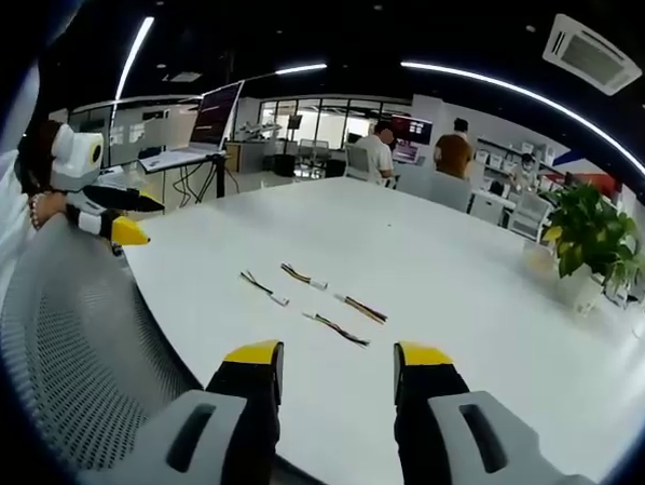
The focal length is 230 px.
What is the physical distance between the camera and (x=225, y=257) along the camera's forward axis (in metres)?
0.387

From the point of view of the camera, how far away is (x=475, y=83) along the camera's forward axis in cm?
294.3

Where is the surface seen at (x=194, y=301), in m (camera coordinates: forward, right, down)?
(0.275, -0.179, 0.082)

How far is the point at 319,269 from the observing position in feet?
1.293

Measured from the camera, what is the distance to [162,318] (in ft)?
0.763

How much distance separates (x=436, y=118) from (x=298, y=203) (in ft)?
17.718

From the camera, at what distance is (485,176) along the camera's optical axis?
3981mm

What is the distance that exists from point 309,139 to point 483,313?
232.15 inches

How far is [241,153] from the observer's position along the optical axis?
4584 millimetres

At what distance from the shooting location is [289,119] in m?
4.614

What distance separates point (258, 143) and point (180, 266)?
5158 mm

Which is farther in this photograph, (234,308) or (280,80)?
(280,80)

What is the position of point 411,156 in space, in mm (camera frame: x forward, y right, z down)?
(2987, 1287, -1268)

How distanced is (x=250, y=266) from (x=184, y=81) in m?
6.300

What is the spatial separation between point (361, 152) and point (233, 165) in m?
3.564

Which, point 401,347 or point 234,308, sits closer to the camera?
point 401,347

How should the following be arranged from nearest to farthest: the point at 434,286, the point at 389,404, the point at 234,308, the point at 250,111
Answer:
the point at 389,404 → the point at 234,308 → the point at 434,286 → the point at 250,111

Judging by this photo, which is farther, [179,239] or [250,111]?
[250,111]

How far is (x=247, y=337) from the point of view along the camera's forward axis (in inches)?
9.46

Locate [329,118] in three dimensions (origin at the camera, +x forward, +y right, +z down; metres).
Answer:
(5.547, 0.159, -3.367)

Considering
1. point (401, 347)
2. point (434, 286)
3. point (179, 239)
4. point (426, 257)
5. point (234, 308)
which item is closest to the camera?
point (401, 347)

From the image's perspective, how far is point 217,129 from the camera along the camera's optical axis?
630 mm

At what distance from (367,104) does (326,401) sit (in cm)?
634.1
